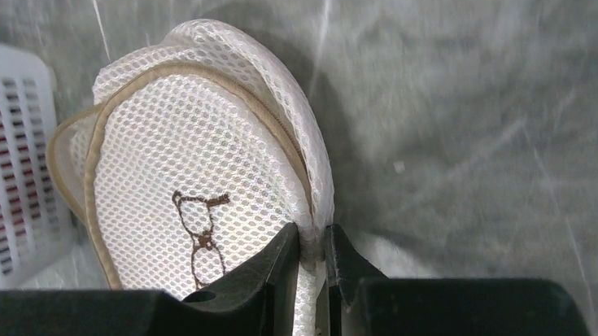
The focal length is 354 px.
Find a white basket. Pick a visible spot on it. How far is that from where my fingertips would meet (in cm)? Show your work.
Where the fingertips would meet: at (313, 232), depth ≈ 14.9 cm
White basket: at (8, 157), depth ≈ 27.6 cm
Forward = object depth - fingertip depth = 27.6 - 14.9 = 12.7 cm
Right of the fingertips ≈ -24.6 cm
Down from the fingertips ≈ -4.3 cm
Total distance = sqrt(forward^2 + right^2 + down^2) = sqrt(12.7^2 + (-24.6)^2 + (-4.3)^2) = 28.0 cm
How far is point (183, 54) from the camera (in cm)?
15.6
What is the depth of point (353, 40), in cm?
13.9
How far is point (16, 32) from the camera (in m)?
0.328
